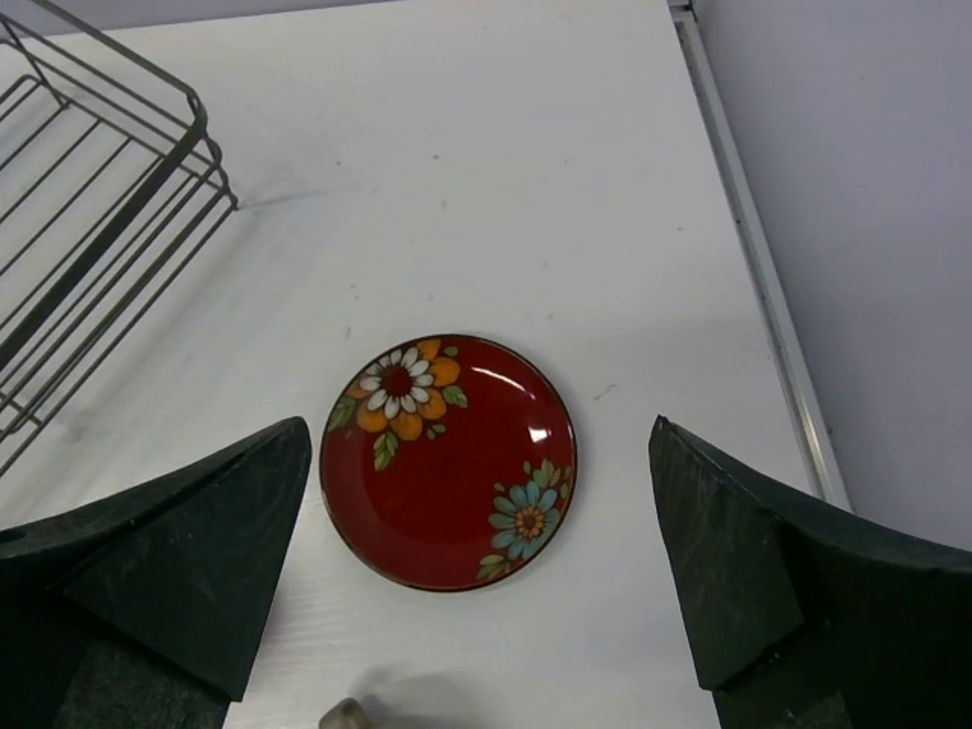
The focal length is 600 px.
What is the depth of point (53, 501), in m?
0.378
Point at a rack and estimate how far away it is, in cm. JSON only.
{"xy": [116, 190], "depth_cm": 44.3}
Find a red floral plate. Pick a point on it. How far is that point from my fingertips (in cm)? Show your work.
Where the fingertips would meet: pixel (476, 435), depth ≈ 14.9 cm
Red floral plate: pixel (450, 451), depth ≈ 38.4 cm
Ahead = object depth − fingertip depth = 38.4 − 14.9 = 23.5 cm
Right of the fingertips ≈ -2.5 cm
Down from the fingertips ≈ 3.9 cm
Total distance = √(ahead² + right² + down²) = √(23.5² + (-2.5)² + 3.9²) = 24.0 cm
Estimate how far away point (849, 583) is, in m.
0.064
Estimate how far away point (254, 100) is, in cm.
47.1
